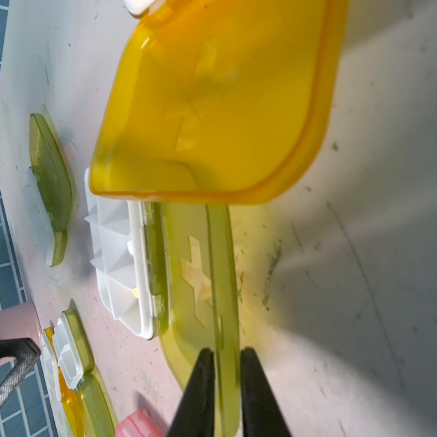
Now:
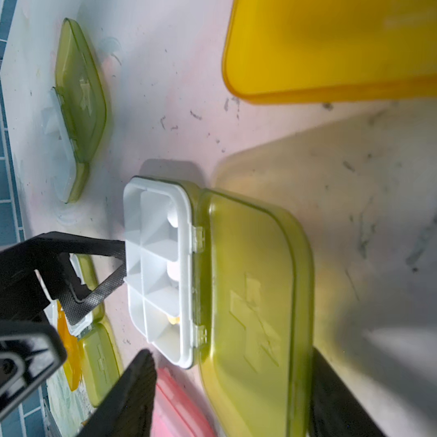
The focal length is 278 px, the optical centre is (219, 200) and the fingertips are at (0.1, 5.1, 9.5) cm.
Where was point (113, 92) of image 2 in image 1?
[74, 171]
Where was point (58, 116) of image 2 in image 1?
[36, 192]
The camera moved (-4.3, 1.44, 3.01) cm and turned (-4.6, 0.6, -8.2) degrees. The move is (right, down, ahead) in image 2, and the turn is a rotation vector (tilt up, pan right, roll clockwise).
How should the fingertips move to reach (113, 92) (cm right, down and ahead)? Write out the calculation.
Match in image 1: (74, 171)
Lens distortion: small
With the camera's turn undone = (74, 171) rotated by (4.6, -0.6, 8.2) degrees = (75, 127)
Disparity in x = 75 - 113 = -38 px
Pixels from centre = 75 - 219 = -144 px
Depth = (focal length * move right - pixels from centre * move ahead) / disparity = (278 * (-4.3) - (-144) * 3.01) / (-38) = (-1195.4 - (-433.44)) / (-38) = -761.96 / (-38) = 20.1 cm
Right of the camera: about -7.7 cm
Down from the camera: about -7.3 cm
Offset = (right, down, depth) - fingertips = (-7.7, -7.3, 20.1) - (0.1, 5.1, 9.5) = (-7.8, -12.4, 10.6) cm
Between the fingers? no
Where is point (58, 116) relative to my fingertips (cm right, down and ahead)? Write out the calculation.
Match in image 1: (36, 192)
Lens distortion: small, but non-square pixels can throw off triangulation
Depth: about 26.3 cm
Right of the camera: about -15.2 cm
Down from the camera: about -7.4 cm
Offset = (right, down, depth) - fingertips = (-15.2, -7.4, 26.3) - (0.1, 5.1, 9.5) = (-15.3, -12.5, 16.8) cm
Between the fingers? no
